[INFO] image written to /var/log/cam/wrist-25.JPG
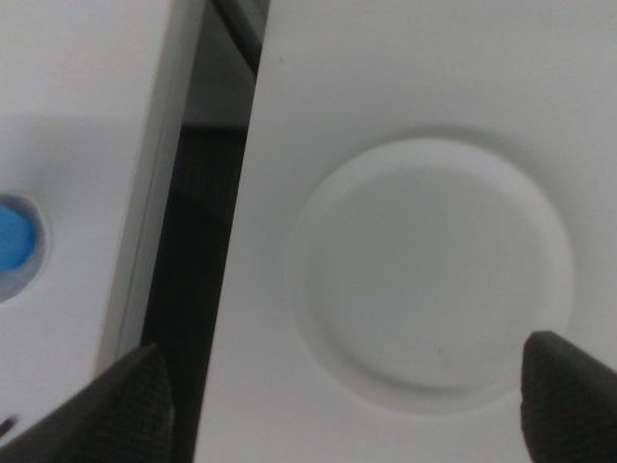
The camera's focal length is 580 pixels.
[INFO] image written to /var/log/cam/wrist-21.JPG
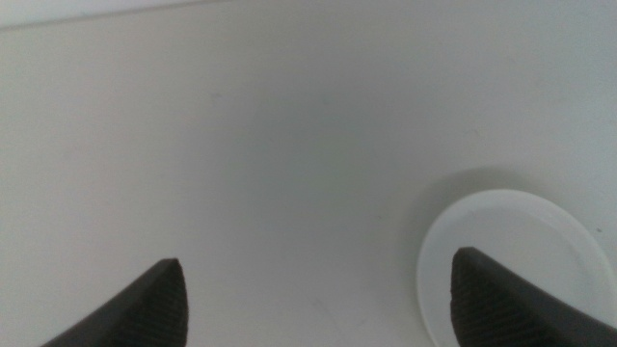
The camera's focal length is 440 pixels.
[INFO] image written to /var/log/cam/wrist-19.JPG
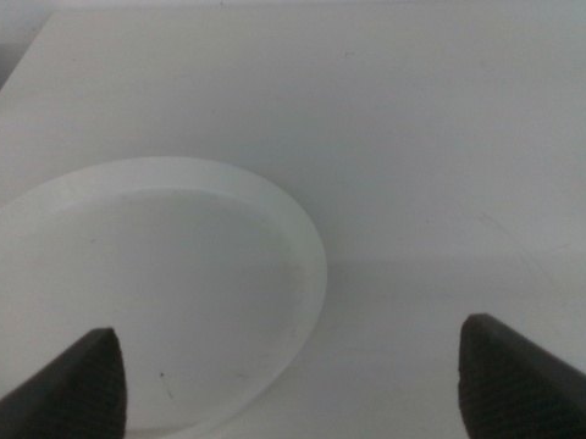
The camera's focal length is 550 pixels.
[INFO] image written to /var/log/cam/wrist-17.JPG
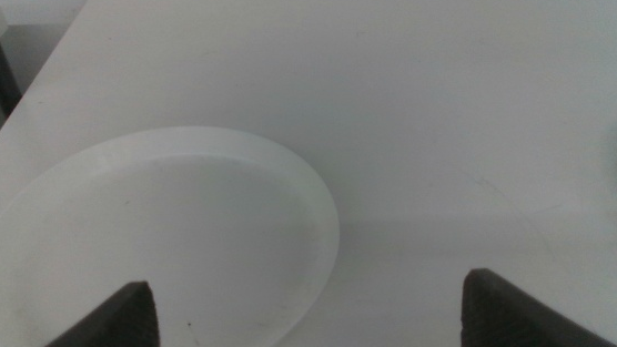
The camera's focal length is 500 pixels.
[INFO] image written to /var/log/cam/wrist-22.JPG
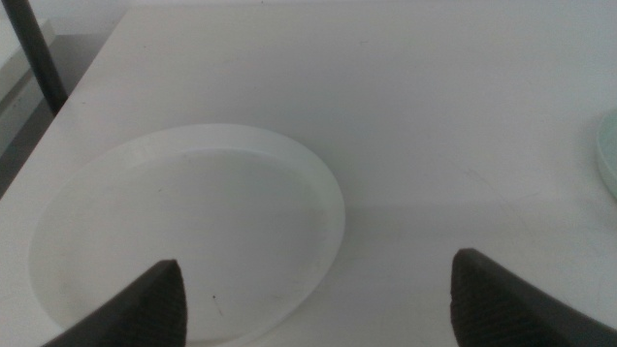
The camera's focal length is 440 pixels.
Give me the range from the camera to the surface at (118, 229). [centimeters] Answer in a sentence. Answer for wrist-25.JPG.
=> The surface at (118, 229) is at a depth of 44.7 centimeters.
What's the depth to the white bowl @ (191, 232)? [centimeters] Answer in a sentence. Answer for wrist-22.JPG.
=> The z-distance from the camera to the white bowl @ (191, 232) is 28.3 centimeters.
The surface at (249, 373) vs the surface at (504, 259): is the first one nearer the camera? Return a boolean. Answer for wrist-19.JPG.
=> true
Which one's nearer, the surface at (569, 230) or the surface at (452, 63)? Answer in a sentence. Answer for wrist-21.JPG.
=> Between the surface at (452, 63) and the surface at (569, 230), the nearer to the camera turns out to be the surface at (569, 230).
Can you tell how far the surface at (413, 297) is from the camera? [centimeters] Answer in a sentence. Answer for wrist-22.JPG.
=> The camera is separated from the surface at (413, 297) by 24.3 centimeters.
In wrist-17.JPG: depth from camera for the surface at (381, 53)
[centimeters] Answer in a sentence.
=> Looking through the camera, the surface at (381, 53) is about 46.9 centimeters away.
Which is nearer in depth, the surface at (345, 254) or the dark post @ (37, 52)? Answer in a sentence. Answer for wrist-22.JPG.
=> In the depth comparison of the surface at (345, 254) and the dark post @ (37, 52), the closer one is the surface at (345, 254).
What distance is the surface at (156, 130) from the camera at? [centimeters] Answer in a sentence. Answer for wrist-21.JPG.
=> The z-distance from the camera to the surface at (156, 130) is 45.1 centimeters.
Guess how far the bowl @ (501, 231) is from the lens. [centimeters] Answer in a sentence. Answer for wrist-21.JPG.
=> The camera's distance to the bowl @ (501, 231) comes out to 43.4 centimeters.
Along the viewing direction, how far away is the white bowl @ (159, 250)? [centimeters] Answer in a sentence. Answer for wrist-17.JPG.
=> The depth of the white bowl @ (159, 250) is 28.1 centimeters.
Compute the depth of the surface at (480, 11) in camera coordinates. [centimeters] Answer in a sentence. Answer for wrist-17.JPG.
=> The surface at (480, 11) appears at a camera distance of 54.1 centimeters.
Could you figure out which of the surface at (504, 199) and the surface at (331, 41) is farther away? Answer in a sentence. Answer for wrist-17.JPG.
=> For the surface at (504, 199) versus the surface at (331, 41), the deeper object is the surface at (331, 41).
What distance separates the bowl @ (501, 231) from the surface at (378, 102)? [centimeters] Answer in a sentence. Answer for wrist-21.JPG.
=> The Euclidean distance from the bowl @ (501, 231) to the surface at (378, 102) measures 18.6 centimeters.
